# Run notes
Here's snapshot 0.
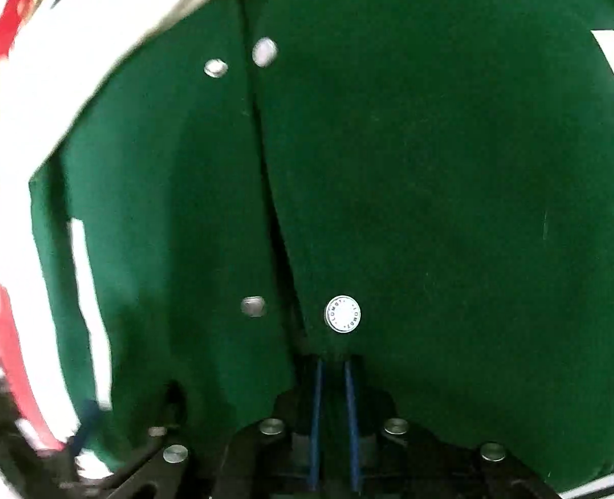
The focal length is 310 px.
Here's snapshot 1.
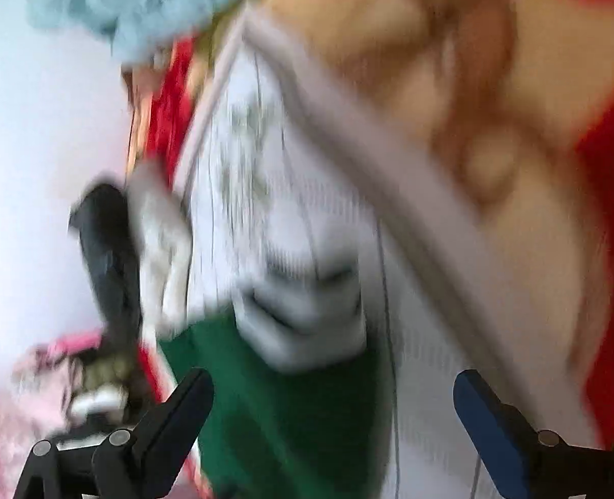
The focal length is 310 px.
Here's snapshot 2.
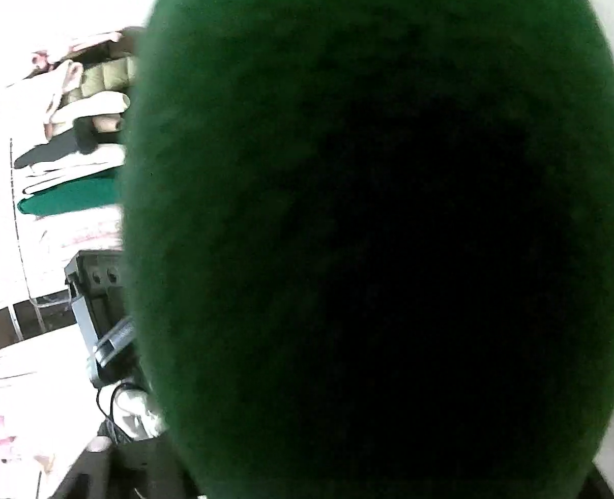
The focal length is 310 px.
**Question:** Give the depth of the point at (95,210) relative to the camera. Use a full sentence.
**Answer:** Judging by eye, the point at (95,210) is 139.4 centimeters from the camera.

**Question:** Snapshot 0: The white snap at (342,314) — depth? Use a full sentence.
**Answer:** Along the camera's viewing axis, the white snap at (342,314) is 10.5 centimeters out.

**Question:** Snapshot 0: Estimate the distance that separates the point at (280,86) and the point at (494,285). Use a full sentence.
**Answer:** The distance separating the point at (280,86) and the point at (494,285) is roughly 10.6 centimeters.

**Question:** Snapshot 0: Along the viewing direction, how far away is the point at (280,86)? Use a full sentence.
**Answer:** From where the picture was taken, the point at (280,86) is about 10.9 centimeters away.

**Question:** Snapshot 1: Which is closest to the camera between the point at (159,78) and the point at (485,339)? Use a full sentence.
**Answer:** From the camera's viewpoint, the closer of the point at (159,78) and the point at (485,339) is the point at (485,339).

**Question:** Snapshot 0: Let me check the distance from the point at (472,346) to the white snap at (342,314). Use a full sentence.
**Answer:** The segment joining the point at (472,346) and the white snap at (342,314) has a length of 4.8 centimeters.

